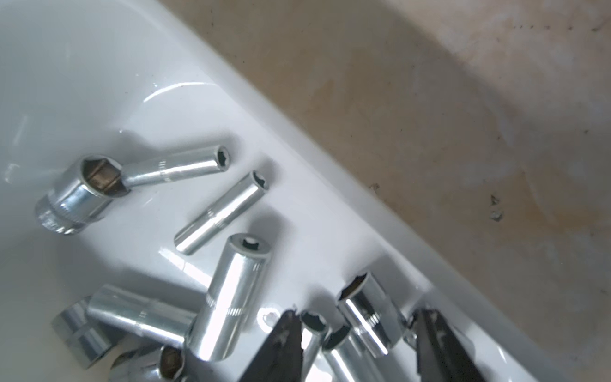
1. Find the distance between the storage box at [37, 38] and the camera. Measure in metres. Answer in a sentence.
The photo places the storage box at [37, 38] at a depth of 0.101 m.
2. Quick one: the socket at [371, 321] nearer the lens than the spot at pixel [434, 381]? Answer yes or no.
No.
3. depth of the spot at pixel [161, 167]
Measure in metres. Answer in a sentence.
The distance between the lens and the spot at pixel [161, 167] is 0.151 m.
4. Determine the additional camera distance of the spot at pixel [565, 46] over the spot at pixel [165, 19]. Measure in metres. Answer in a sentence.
The spot at pixel [565, 46] sits deeper in the scene than the spot at pixel [165, 19], by 0.028 m.
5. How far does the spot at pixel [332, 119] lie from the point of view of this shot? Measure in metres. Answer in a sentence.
Along the camera's viewing axis, the spot at pixel [332, 119] is 0.141 m out.
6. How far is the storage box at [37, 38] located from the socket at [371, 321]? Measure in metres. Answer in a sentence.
distance from the storage box at [37, 38] to the socket at [371, 321] is roughly 0.147 m
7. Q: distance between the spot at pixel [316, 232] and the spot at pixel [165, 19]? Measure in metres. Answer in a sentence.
Measured point to point, the spot at pixel [316, 232] and the spot at pixel [165, 19] are 0.096 m apart.
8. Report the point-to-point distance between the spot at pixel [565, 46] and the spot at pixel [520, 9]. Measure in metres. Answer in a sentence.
From the spot at pixel [565, 46] to the spot at pixel [520, 9] it is 0.025 m.
